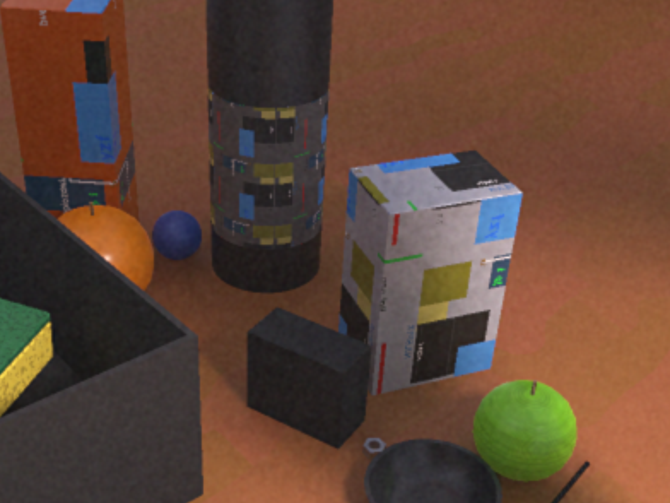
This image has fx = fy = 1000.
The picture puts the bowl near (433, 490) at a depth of 604 millimetres.
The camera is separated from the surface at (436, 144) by 1015 millimetres.
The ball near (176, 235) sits 787 millimetres from the camera.
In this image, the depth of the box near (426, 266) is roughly 638 millimetres.
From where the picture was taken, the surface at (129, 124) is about 793 millimetres away.
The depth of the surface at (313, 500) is 597 millimetres.
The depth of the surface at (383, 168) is 653 millimetres.
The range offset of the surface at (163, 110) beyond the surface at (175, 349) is 525 millimetres.
